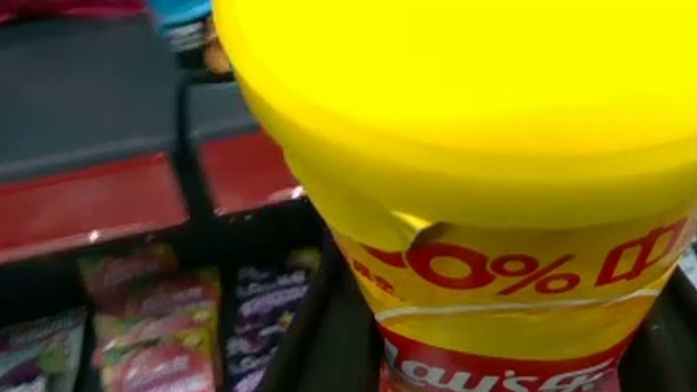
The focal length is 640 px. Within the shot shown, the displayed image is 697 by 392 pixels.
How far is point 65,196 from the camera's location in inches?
14.19

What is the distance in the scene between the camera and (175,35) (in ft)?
1.246

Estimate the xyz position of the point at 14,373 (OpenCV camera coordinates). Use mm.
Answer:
(-375, 205, 765)

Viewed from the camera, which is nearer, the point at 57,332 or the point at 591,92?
the point at 591,92

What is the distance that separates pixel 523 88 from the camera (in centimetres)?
5.2

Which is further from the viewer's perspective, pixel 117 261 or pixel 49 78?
pixel 117 261

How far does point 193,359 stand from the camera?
0.700 metres

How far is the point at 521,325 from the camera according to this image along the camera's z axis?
0.227 ft

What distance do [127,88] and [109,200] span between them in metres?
0.079

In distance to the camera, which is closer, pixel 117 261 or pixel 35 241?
pixel 35 241

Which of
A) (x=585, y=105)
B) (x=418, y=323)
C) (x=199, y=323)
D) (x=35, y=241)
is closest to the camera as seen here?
(x=585, y=105)

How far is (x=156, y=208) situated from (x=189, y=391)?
37.6 centimetres

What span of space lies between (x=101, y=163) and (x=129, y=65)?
0.302 feet

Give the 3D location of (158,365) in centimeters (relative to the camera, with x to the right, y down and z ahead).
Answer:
(-20.1, 18.5, 70.0)

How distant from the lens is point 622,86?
0.051m

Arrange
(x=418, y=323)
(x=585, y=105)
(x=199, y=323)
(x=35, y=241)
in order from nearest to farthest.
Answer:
1. (x=585, y=105)
2. (x=418, y=323)
3. (x=35, y=241)
4. (x=199, y=323)

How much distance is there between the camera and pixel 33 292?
32.74 inches

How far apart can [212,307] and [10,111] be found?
407 mm

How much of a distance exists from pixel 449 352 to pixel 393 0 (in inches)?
1.70

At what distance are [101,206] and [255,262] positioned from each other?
0.461 metres

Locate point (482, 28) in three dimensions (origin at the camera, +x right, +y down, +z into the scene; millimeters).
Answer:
(12, -15, 56)

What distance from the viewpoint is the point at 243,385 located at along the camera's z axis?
27.33 inches

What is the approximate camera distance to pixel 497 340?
0.239 ft
